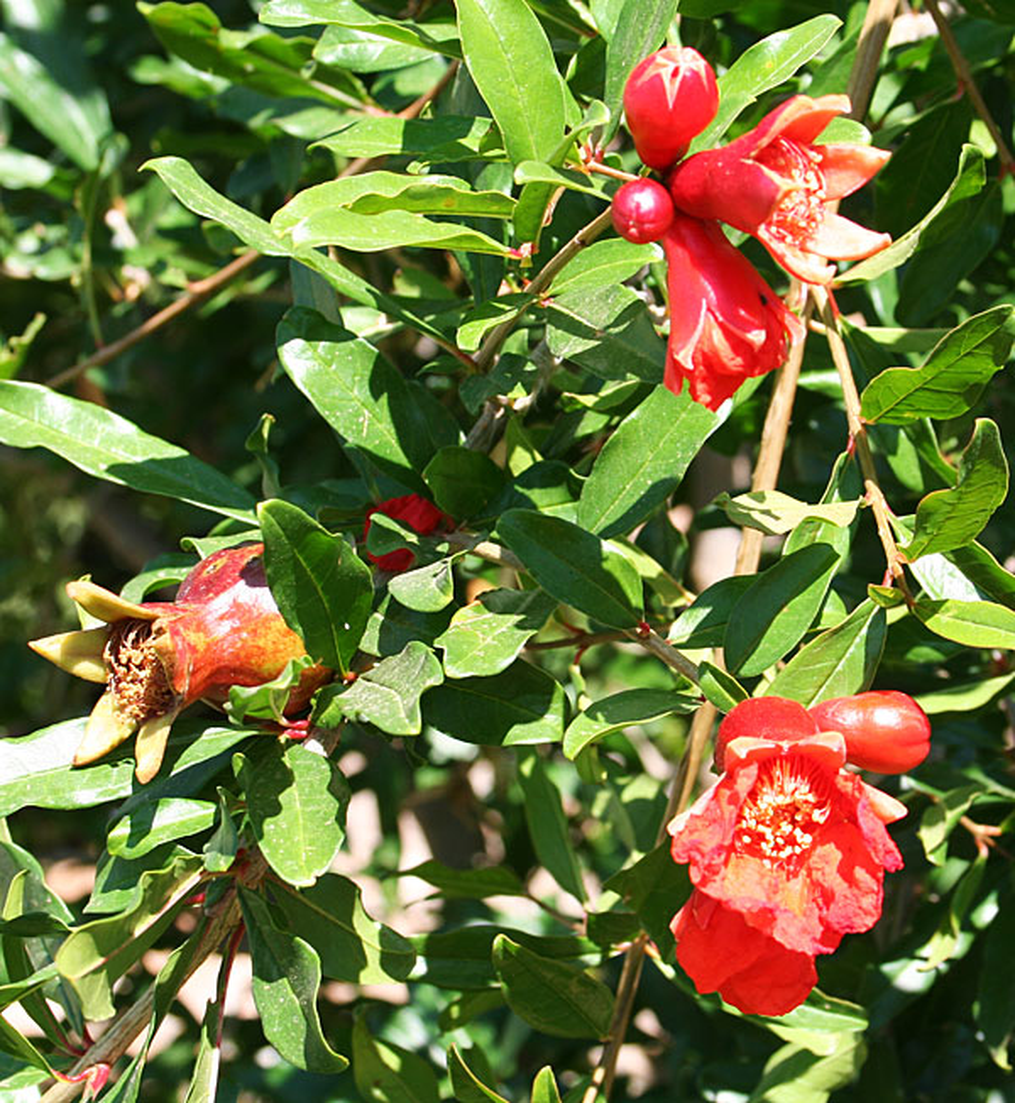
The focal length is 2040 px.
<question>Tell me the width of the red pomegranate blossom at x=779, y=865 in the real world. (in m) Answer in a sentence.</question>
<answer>The red pomegranate blossom at x=779, y=865 has a width of 0.043 metres.</answer>
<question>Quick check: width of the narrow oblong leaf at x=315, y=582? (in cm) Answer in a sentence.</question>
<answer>Width-wise, the narrow oblong leaf at x=315, y=582 comes in at 1.9 centimetres.</answer>
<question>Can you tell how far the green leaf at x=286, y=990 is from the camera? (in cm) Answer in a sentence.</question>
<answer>The distance from the camera to the green leaf at x=286, y=990 is 42.7 centimetres.</answer>
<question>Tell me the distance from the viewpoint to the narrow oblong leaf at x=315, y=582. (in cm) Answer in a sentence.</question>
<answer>In this image, the depth of the narrow oblong leaf at x=315, y=582 is roughly 42.0 centimetres.</answer>
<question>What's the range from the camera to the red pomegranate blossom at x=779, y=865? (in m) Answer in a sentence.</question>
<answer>Looking through the camera, the red pomegranate blossom at x=779, y=865 is about 0.400 metres away.</answer>
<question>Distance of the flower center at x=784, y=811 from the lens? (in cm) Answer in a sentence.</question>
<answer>Along the camera's viewing axis, the flower center at x=784, y=811 is 40.7 centimetres out.</answer>
